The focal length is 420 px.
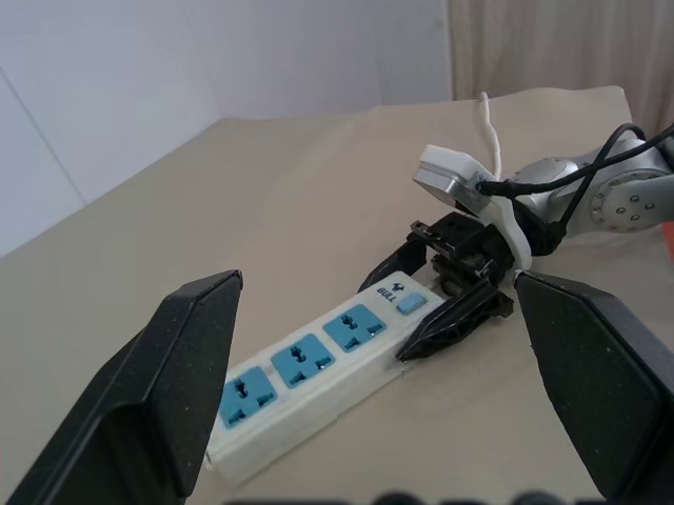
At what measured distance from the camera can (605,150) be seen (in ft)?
0.949

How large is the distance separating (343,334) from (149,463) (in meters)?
0.228

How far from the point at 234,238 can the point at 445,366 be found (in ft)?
1.031

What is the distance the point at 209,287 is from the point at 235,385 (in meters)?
0.205

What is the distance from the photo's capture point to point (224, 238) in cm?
51.2

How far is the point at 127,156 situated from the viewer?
753 millimetres

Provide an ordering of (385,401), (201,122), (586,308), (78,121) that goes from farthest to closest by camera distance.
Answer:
(201,122) → (78,121) → (385,401) → (586,308)

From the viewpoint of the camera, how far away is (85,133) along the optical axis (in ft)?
2.233

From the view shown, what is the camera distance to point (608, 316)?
7.1 cm

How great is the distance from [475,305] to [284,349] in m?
0.133

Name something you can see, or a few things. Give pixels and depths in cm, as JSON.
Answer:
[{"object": "strip", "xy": [317, 372], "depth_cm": 26.5}]

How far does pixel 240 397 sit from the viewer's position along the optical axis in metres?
0.262

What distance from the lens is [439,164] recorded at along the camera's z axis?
0.286 metres

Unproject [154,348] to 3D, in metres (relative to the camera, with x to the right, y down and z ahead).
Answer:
(-0.029, 0.015, 0.065)

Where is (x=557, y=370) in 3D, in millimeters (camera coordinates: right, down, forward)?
(45, 24, 85)

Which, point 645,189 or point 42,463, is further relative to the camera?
point 645,189

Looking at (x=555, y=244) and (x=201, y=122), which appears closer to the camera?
(x=555, y=244)

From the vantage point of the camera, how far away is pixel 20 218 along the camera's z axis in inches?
23.69
